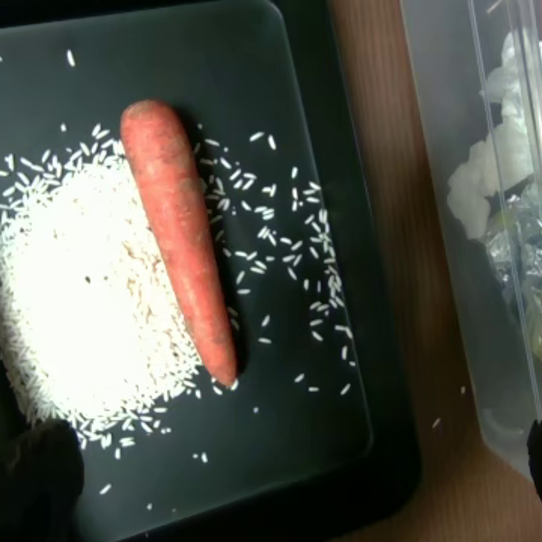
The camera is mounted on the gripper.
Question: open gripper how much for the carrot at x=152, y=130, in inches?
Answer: Around 0.9 inches

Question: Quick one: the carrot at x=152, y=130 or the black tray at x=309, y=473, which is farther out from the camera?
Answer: The black tray

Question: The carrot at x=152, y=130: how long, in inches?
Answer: Around 5.3 inches

